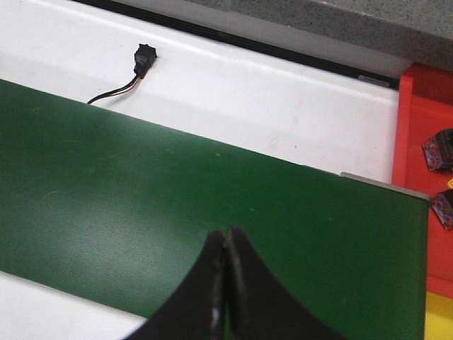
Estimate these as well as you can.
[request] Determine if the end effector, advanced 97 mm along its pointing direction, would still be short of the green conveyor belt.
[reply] Yes
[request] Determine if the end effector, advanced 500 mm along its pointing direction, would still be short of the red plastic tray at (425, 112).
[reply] No
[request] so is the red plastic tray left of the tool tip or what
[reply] No
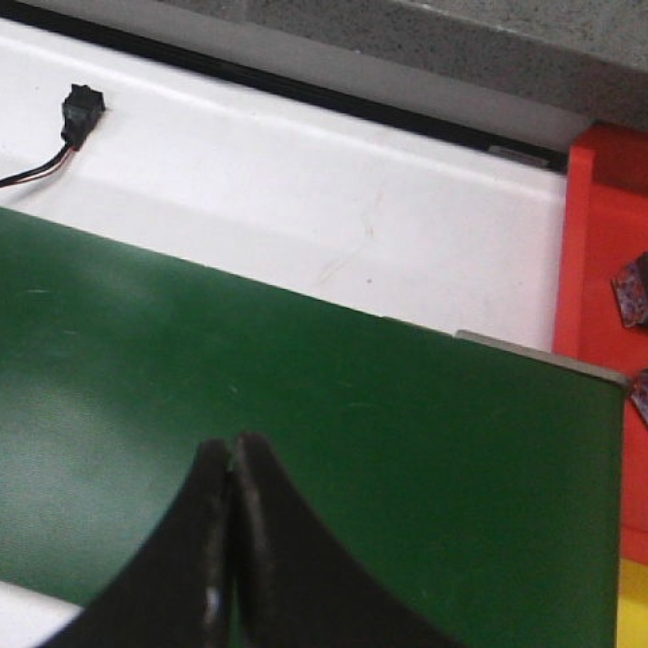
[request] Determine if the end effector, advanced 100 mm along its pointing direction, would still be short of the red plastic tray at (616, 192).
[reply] Yes
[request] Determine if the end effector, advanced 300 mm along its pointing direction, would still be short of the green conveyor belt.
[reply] No
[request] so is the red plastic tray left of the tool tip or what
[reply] No
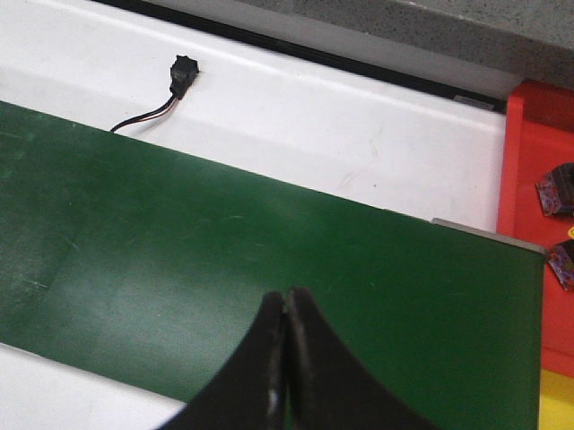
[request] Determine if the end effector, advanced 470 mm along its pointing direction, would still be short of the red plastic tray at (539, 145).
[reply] No
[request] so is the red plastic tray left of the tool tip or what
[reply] No
